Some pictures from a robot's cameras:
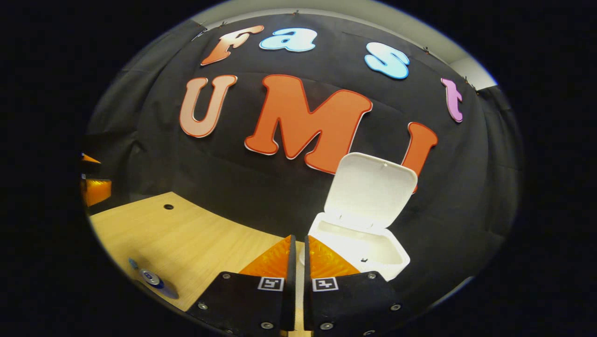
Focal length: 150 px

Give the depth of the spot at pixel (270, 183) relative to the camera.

507 mm

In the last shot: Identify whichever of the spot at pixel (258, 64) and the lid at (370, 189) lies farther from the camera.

the spot at pixel (258, 64)

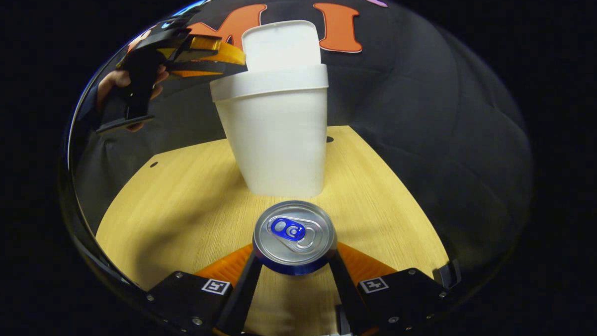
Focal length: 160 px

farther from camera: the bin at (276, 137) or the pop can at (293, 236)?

the bin

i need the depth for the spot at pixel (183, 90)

437 mm

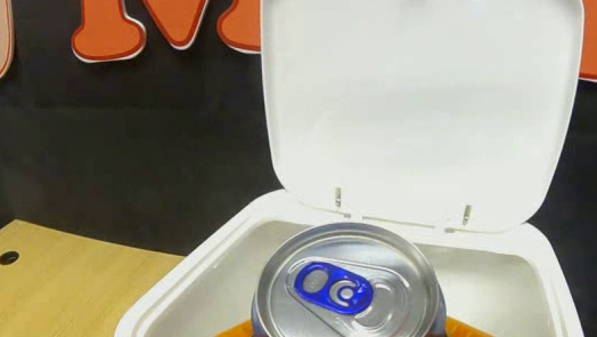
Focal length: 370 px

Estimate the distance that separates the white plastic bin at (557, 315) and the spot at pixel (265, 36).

249 mm

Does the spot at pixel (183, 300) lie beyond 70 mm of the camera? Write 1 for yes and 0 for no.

1

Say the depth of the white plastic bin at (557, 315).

137 mm

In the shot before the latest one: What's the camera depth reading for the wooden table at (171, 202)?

335 mm

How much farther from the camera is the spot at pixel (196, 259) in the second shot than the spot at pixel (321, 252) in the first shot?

92 mm

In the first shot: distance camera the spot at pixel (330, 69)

375 mm

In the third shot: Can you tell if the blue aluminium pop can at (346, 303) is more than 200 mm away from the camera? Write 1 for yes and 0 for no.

0

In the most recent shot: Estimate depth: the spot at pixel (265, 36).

219 mm

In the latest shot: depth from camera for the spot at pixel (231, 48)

351 mm

